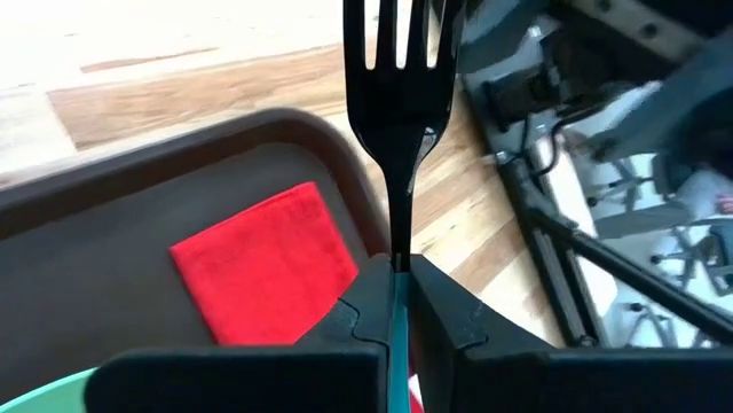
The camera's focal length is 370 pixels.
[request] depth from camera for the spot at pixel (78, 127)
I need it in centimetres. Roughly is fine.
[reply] Roughly 22 cm.
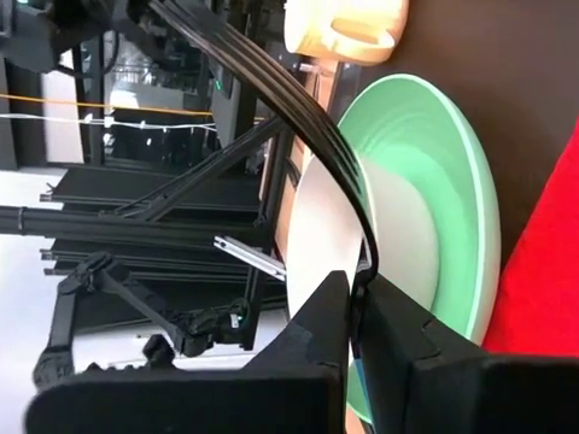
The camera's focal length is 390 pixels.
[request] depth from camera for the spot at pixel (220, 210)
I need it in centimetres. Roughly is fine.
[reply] Roughly 266 cm.
